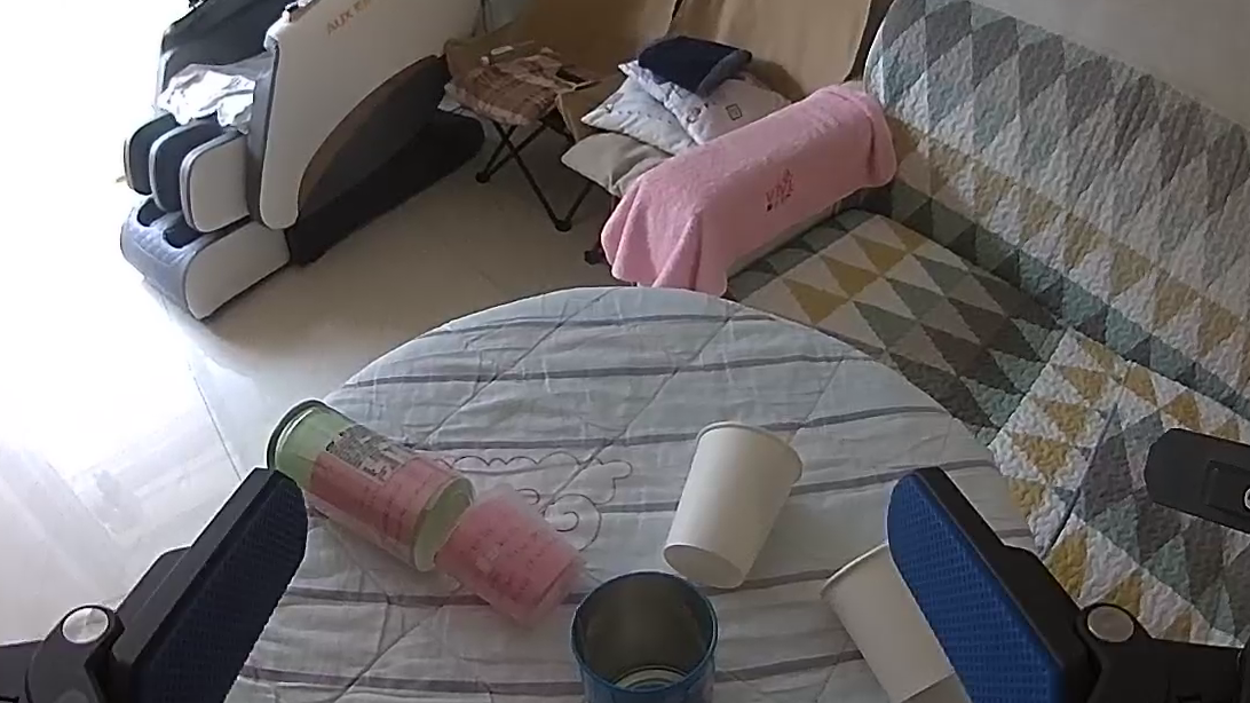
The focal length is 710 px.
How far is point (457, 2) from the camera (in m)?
2.022
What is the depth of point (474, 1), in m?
2.102
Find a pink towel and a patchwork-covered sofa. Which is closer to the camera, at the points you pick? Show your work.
Pink towel: at (746, 194), depth ~ 111.5 cm
Patchwork-covered sofa: at (1180, 297), depth ~ 92.2 cm
Comparison: 92.2 < 111.5
Closer to the camera: patchwork-covered sofa
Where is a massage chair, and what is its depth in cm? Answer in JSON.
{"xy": [334, 88], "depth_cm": 169.3}
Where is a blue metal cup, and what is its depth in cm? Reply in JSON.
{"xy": [645, 669], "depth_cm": 36.2}
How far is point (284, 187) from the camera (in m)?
1.685
